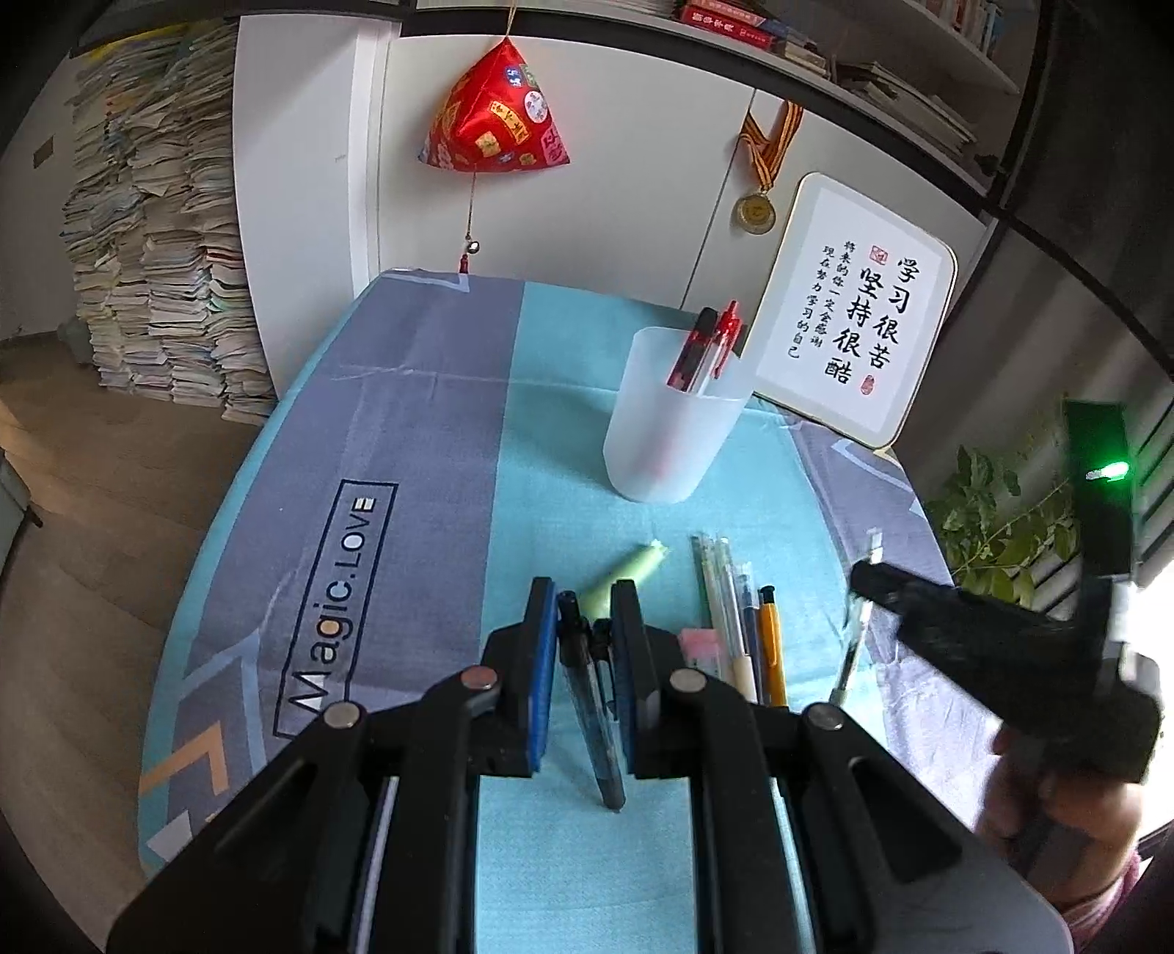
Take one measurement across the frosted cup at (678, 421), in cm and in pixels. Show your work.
Actual size ≈ 6.9 cm
Edges: (615, 401), (726, 437)
Size in the image = √((726 − 615)² + (437 − 401)²) = 117 px
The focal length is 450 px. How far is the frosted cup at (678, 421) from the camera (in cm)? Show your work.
Depth = focal length × actual size / size in the image = 450 × 6.9 / 117 = 26.5 cm
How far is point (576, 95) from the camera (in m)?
0.440
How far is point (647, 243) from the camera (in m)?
0.617
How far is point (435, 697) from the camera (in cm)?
7.0
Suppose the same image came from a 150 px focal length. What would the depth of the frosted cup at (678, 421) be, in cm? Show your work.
Depth = focal length × actual size / size in the image = 150 × 6.9 / 117 = 8.8 cm
